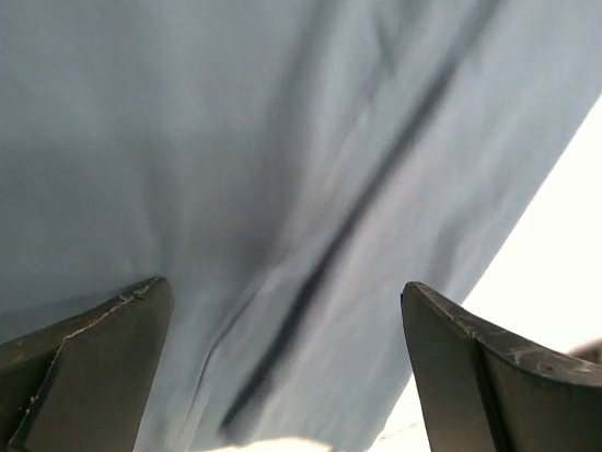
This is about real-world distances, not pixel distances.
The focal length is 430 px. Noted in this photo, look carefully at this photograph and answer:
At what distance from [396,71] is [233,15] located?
6.6 cm

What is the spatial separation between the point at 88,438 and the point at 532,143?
23.1cm

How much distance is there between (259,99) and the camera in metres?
0.14

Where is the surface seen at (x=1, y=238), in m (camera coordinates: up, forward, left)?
(-0.003, 0.118, 0.084)

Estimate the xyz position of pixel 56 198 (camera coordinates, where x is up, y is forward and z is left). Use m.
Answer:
(0.008, 0.120, 0.069)

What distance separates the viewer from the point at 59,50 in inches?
4.11

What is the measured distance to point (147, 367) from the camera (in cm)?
13.0

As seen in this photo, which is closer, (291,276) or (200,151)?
(200,151)

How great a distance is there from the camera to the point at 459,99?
182 millimetres

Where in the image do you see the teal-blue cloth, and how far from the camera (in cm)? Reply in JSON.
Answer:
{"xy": [230, 117], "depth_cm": 13.5}

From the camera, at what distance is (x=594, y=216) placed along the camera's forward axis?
305 mm

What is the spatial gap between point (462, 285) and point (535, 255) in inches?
2.76

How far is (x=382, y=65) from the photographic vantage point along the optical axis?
154mm

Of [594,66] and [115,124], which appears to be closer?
[115,124]

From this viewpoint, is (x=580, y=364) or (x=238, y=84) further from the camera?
(x=238, y=84)

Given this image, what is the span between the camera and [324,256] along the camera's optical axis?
186mm

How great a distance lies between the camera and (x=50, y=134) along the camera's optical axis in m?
0.11

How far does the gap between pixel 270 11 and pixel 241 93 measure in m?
0.03
